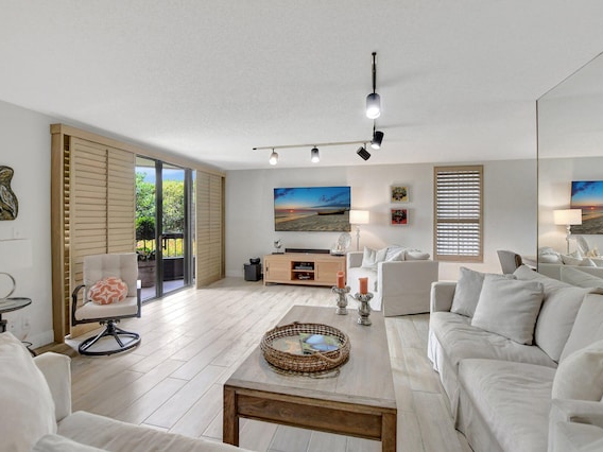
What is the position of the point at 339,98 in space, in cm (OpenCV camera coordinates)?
(33, -113, 267)

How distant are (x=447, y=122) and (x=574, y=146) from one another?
1.27 m

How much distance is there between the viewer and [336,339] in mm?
1837

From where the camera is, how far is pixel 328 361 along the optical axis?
4.96 feet

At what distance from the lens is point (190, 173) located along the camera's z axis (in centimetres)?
566

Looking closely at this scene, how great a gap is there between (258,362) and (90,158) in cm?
324

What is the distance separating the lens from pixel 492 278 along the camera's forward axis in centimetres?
239

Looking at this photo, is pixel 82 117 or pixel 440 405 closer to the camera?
pixel 440 405

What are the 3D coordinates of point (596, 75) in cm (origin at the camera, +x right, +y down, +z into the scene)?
(203, -103, 208)

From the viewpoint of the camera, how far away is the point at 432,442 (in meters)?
1.73

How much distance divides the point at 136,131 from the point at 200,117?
105cm

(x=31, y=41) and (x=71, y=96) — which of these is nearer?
(x=31, y=41)

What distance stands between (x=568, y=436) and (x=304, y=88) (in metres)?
2.50

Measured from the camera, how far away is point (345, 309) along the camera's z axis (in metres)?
2.45

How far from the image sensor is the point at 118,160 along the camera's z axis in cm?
387

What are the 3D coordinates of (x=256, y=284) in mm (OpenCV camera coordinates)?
(-877, 1150, 5898)

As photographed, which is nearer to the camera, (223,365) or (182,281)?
(223,365)

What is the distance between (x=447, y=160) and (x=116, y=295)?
5491 mm

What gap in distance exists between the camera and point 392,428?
1.22m

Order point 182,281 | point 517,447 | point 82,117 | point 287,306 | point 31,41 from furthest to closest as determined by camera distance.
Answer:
point 182,281, point 287,306, point 82,117, point 31,41, point 517,447

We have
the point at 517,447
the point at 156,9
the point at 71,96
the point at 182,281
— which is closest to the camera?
the point at 517,447

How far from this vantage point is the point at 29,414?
90 centimetres

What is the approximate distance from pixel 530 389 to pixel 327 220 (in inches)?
188
